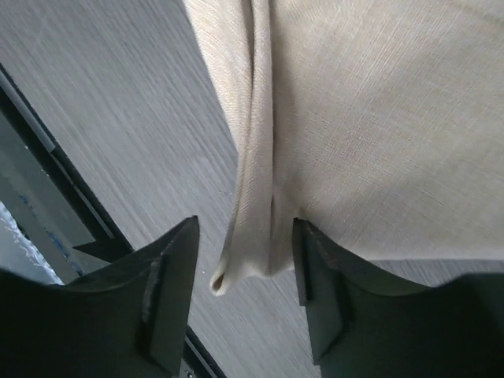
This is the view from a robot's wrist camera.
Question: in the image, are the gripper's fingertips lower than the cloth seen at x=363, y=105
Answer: yes

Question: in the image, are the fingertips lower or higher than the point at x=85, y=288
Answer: higher

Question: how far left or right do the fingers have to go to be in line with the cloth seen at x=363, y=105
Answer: 4.8 centimeters right

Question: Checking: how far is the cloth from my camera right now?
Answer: 12.6 centimeters

